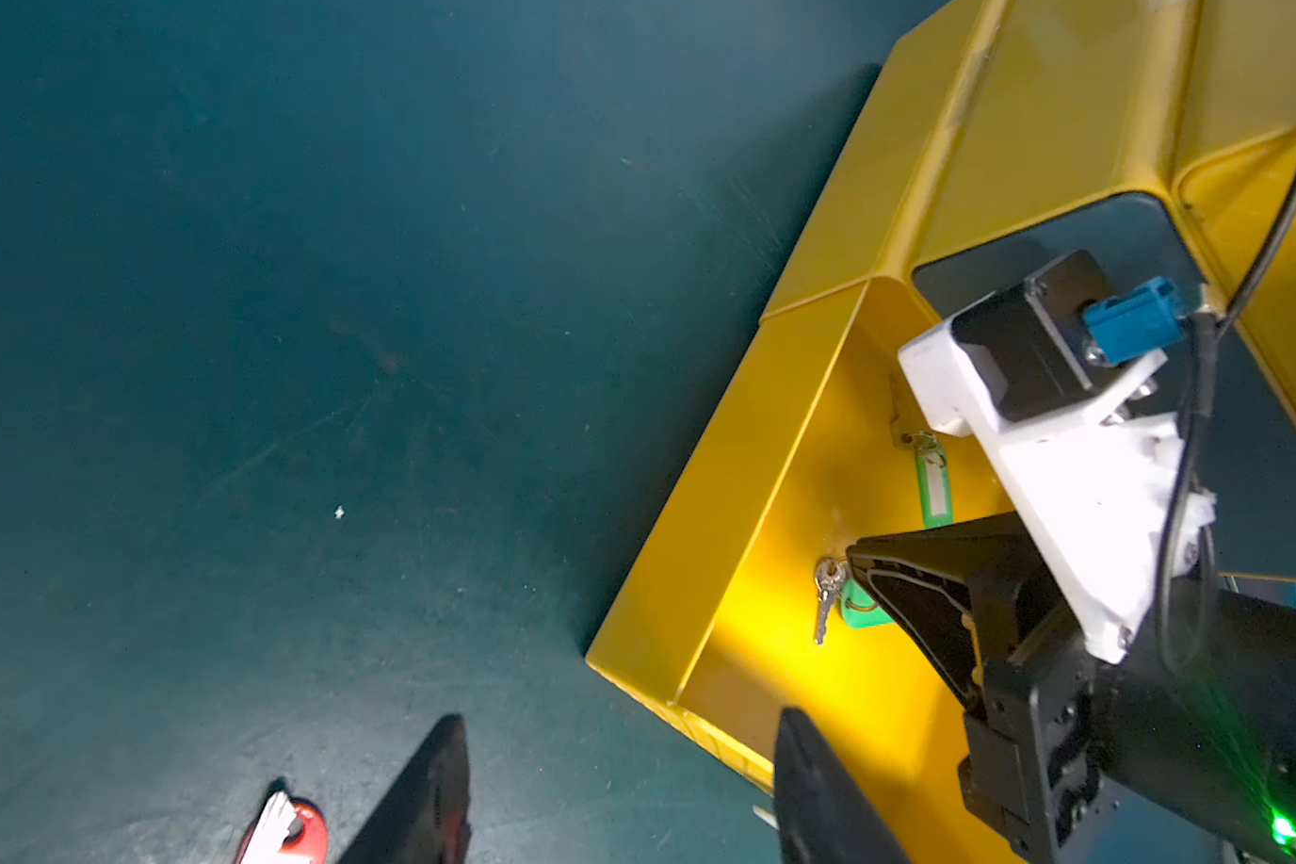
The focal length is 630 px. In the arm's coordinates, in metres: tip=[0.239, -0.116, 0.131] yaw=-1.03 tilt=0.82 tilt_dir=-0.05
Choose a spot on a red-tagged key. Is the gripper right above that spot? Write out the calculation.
Red-tagged key: pixel (285, 836)
Spot straight below the gripper: (428, 589)
Offset right in the picture ≈ -0.035 m
Offset up in the picture ≈ -0.055 m
Picture right, in the arm's axes = (cos(yaw), sin(yaw)) = (cos(-1.03), sin(-1.03)) = (0.515, -0.857)
Picture up, in the arm's axes = (-sin(yaw), cos(yaw)) = (0.857, 0.515)
Move = offset right × picture right + offset up × picture up = -0.035 × (0.515, -0.857) + (-0.055) × (0.857, 0.515) = (-0.065, 0.002) m
New position = tip + move = (0.239, -0.116) + (-0.065, 0.002) = (0.174, -0.114) m
Length of the move = √((-0.065)² + 0.002²) = 0.065 m
Lined up (within 0.02 m)? 0.065 ≥ 0.02, so no
